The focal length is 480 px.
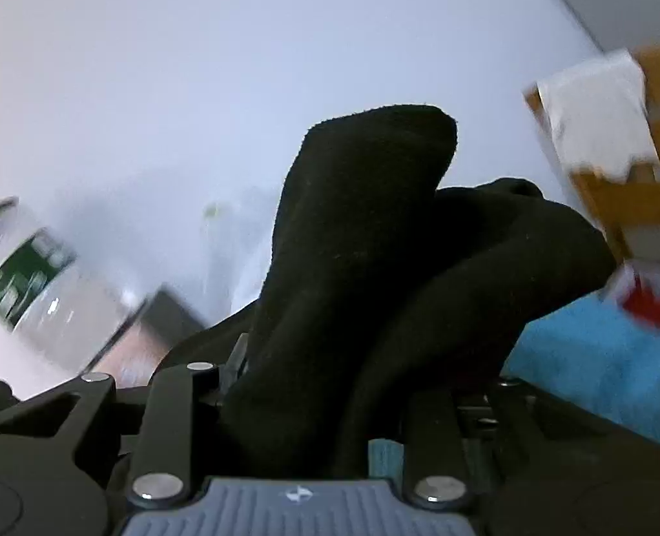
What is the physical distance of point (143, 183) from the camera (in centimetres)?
81.3

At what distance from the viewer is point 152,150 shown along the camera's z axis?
2.643 feet

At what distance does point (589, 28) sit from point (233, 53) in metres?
0.808

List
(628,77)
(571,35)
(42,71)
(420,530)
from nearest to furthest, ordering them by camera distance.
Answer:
(420,530) < (628,77) < (42,71) < (571,35)

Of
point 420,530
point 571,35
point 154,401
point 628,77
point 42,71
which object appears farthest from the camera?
point 571,35

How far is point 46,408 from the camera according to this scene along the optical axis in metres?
0.074

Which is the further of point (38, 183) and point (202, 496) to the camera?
point (38, 183)

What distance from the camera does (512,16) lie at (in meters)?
0.864

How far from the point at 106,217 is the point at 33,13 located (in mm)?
443

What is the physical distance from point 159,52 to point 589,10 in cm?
92.5

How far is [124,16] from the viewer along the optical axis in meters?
0.747

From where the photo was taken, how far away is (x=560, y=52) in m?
0.899

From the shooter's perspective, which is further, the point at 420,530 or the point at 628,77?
the point at 628,77

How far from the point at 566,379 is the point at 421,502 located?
0.777 feet

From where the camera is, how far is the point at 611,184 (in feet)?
2.637

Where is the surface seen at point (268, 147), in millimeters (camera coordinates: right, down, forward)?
(-109, -215, 838)

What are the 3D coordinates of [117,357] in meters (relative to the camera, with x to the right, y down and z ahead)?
(-0.300, 0.132, 0.632)

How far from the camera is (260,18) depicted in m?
0.792

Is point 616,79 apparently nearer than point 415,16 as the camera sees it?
Yes

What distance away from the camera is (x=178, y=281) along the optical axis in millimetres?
850

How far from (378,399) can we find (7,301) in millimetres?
752

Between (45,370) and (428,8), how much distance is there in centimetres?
105.2

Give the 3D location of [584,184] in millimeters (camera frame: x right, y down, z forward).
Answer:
(516, -159, 865)
